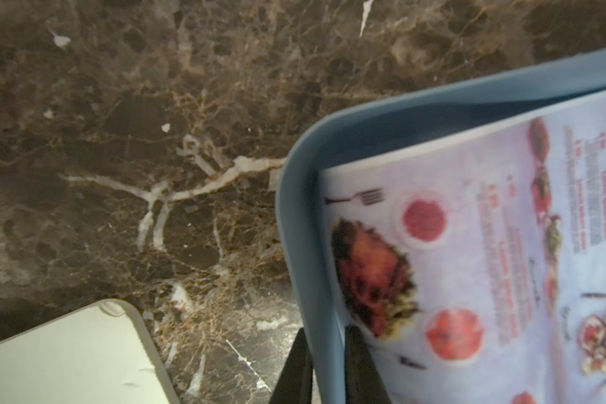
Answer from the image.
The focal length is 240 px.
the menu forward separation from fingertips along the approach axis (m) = 0.009
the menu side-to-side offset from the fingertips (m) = 0.106 right
